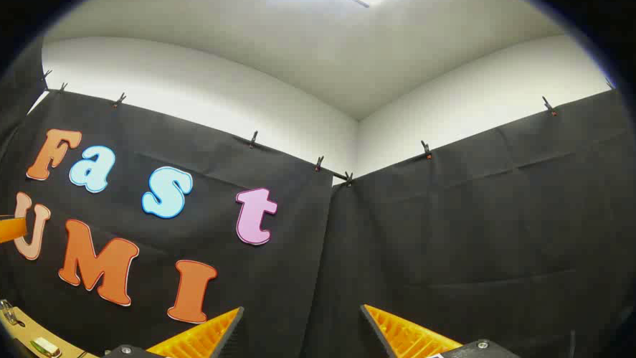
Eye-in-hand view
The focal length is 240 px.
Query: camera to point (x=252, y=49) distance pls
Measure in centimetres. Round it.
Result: roughly 221 centimetres
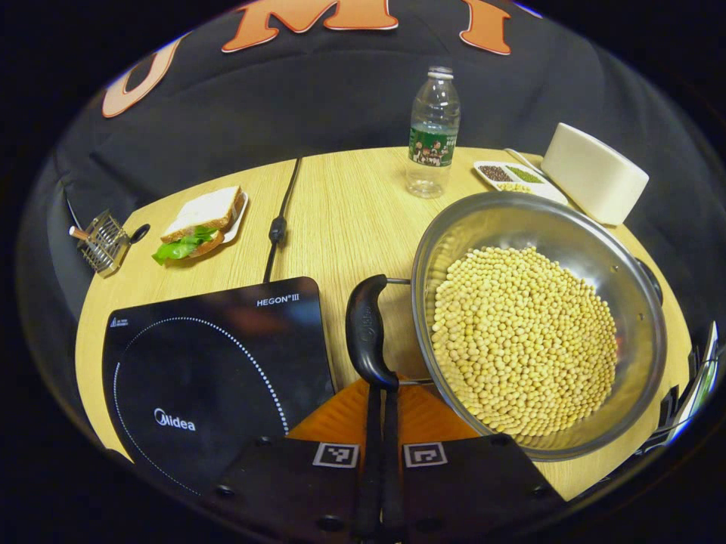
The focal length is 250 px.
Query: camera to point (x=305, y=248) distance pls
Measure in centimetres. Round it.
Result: roughly 27 centimetres
